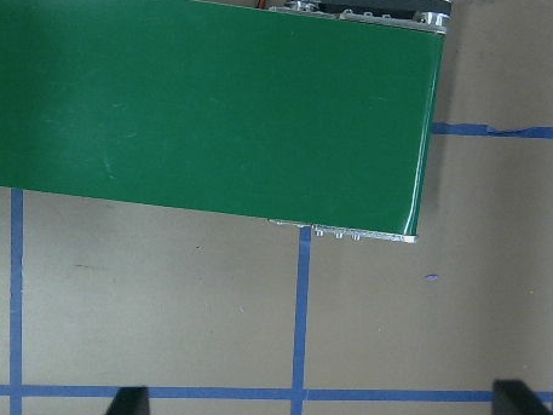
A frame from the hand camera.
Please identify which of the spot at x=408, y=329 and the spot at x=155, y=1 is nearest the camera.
spot at x=155, y=1
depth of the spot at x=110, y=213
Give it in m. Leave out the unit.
0.481
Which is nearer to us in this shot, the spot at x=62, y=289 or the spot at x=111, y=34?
spot at x=111, y=34
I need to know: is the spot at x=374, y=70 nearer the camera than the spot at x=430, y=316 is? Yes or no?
yes
